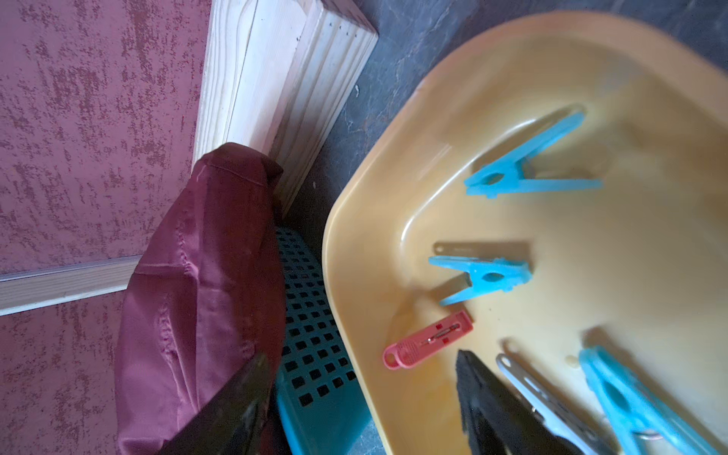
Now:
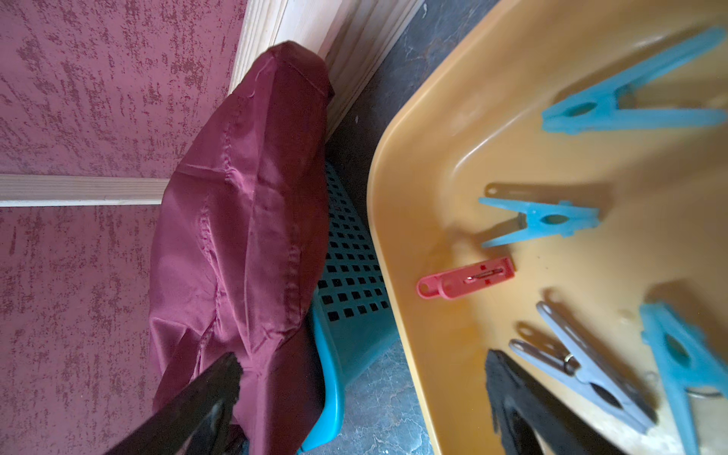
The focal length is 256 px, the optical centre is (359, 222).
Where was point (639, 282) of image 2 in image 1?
[574, 329]
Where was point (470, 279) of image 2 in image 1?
[430, 340]
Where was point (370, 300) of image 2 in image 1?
[346, 368]
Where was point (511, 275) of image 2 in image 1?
[469, 329]
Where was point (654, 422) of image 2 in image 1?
out of view
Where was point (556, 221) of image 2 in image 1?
[495, 279]
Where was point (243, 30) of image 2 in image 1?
[200, 110]
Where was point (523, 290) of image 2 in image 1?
[482, 343]
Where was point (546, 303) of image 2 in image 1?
[505, 355]
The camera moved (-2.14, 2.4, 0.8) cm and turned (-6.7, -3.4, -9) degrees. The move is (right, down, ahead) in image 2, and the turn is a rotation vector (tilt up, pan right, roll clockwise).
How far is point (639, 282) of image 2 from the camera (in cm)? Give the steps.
In image 1: (574, 329)
Lens distortion: small
Without the rotation = (574, 329) rotated by (6.7, 3.4, 9) degrees = (572, 333)
Shift in x = 572 - 639 = -67 px
Pixels from centre = 572 - 359 = 213 px
Depth = (focal length * move right - pixels from centre * move ahead) / shift = (256 * (-2.14) - 213 * 0.8) / (-67) = (-547.84 - 170.4) / (-67) = -718.24 / (-67) = 10.7 cm
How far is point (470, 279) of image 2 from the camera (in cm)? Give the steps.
In image 1: (430, 340)
Lens distortion: small, but non-square pixels can throw off triangulation
Estimated depth ~ 14.0 cm
